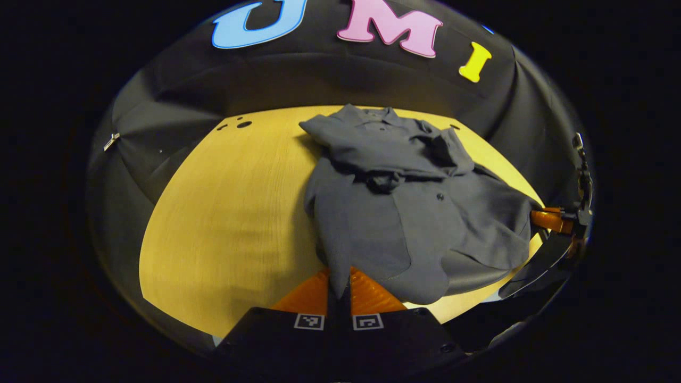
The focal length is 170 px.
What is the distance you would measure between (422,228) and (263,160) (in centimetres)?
33.2

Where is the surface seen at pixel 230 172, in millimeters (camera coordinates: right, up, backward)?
(-233, 55, -306)

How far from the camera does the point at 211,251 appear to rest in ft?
0.598

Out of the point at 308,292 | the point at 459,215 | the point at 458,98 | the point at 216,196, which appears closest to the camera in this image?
the point at 308,292

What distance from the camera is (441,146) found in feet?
0.870

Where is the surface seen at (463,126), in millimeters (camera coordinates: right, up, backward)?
(587, 369, -589)

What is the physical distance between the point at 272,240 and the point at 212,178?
0.747 ft

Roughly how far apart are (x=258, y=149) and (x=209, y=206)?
0.640ft

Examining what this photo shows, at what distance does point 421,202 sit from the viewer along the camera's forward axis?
252 mm

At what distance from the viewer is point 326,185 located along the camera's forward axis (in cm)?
25.2

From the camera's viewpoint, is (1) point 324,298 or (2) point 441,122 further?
(2) point 441,122

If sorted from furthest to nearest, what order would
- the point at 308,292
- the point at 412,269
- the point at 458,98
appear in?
the point at 458,98 → the point at 412,269 → the point at 308,292

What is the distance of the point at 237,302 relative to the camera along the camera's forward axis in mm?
138

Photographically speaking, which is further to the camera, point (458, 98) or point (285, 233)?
point (458, 98)

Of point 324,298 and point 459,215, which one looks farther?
point 459,215

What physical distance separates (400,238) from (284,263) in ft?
0.494

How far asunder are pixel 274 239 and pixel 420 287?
19.1 cm

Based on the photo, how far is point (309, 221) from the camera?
0.760ft

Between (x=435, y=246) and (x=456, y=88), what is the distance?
0.749 m

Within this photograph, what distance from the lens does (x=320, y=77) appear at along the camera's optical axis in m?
0.455

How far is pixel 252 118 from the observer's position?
0.512 metres

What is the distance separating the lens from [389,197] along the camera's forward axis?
257 millimetres

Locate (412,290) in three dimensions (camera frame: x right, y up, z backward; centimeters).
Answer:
(7.7, -11.4, -14.2)
